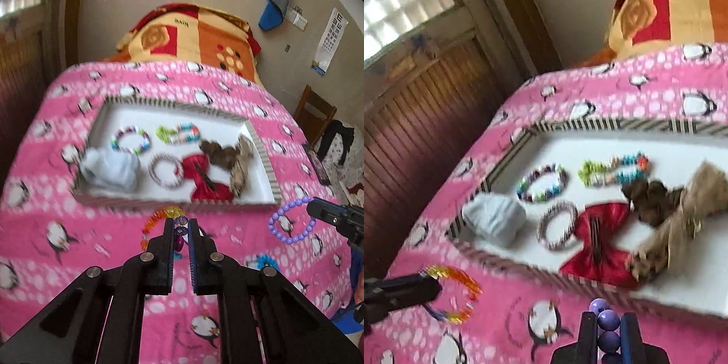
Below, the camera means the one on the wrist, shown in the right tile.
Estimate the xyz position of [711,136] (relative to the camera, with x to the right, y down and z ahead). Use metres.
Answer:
(0.190, -0.062, 0.313)

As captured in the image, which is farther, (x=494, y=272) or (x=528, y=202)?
(x=528, y=202)

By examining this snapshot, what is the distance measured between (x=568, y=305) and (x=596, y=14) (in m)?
0.802

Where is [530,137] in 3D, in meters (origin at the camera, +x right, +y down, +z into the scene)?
(-0.025, -0.069, 0.469)

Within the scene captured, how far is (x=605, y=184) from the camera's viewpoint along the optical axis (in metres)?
0.347

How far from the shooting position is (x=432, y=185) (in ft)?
2.181

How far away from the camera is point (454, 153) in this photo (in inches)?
28.19

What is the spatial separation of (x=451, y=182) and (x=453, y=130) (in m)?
0.243

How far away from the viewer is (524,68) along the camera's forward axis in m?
0.881

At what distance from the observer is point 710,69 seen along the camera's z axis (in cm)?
41.6

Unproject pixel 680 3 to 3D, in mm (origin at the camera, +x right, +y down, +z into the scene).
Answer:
(246, -385, 494)

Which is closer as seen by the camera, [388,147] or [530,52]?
[388,147]

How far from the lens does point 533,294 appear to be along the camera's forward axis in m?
0.280

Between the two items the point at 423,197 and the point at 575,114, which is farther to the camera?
the point at 423,197

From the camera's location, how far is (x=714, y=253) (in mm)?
226

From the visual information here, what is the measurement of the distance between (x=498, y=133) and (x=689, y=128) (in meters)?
0.348

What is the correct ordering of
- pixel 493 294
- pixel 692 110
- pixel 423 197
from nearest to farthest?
pixel 493 294, pixel 692 110, pixel 423 197

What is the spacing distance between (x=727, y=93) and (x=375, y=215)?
2.165ft

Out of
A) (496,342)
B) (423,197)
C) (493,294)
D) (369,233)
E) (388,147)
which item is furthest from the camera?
(423,197)

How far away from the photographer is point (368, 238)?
527 mm

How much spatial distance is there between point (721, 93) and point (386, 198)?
631mm

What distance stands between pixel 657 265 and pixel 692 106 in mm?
273

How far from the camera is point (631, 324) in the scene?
99 mm
